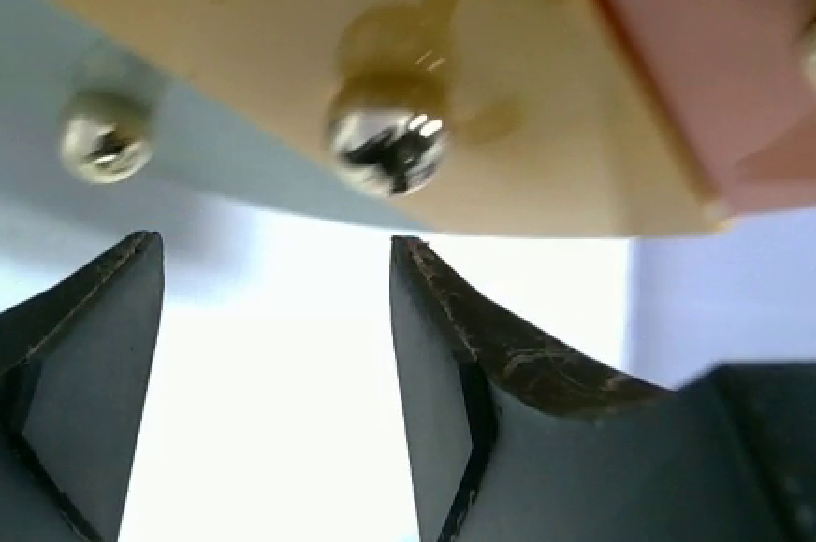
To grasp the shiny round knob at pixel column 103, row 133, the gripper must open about 2.1 centimetres.
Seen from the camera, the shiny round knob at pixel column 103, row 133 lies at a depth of 17.7 centimetres.
